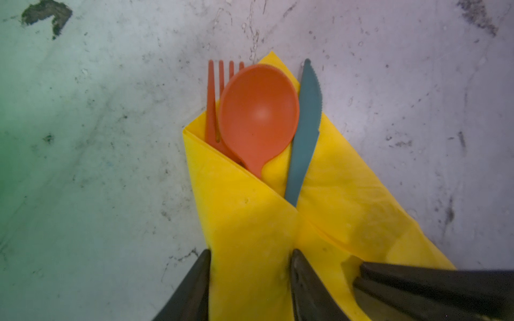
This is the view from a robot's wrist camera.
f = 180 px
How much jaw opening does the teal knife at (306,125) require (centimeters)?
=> 1.3 centimeters
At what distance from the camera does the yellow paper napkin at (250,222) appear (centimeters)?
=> 8.7 centimeters
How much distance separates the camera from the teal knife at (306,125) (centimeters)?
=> 9.8 centimeters
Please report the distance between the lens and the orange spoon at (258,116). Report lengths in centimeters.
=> 9.3 centimeters
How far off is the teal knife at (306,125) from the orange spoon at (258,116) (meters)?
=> 0.027 meters
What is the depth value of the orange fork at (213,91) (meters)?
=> 0.105 meters
